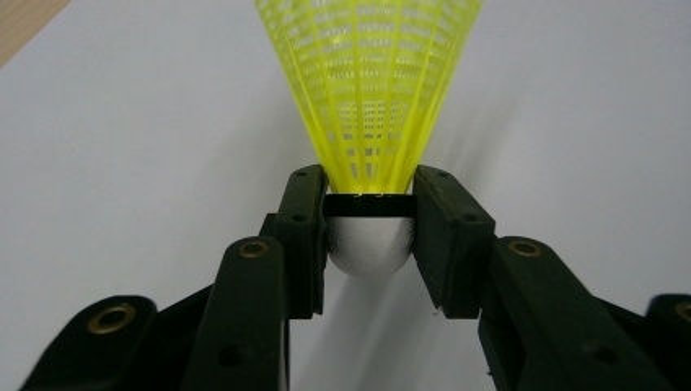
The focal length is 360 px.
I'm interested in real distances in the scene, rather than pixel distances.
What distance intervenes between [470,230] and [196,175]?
123mm

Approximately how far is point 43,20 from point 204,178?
204 mm

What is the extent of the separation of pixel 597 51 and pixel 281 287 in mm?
187

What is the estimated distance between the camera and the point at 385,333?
0.406 ft

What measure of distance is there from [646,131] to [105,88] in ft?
0.828

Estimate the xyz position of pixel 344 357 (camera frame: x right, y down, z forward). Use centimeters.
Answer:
(0.0, 5.6, 12.2)

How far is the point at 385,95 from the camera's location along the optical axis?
0.078m

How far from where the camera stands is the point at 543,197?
13.9 centimetres

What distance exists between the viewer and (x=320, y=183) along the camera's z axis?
0.096 m

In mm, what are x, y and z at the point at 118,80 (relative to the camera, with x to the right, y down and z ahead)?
(-117, -59, 180)

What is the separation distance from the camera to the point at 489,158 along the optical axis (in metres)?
0.148

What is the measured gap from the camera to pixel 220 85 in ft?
0.571

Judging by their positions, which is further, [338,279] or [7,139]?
[7,139]

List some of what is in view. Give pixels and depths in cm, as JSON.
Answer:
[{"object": "yellow shuttlecock", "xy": [370, 123], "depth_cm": 7.9}]

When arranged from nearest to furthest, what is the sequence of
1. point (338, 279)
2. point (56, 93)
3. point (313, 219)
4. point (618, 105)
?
1. point (313, 219)
2. point (338, 279)
3. point (618, 105)
4. point (56, 93)

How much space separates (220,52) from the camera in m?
0.183

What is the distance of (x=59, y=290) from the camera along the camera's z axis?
138mm

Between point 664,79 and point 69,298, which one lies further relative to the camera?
point 664,79
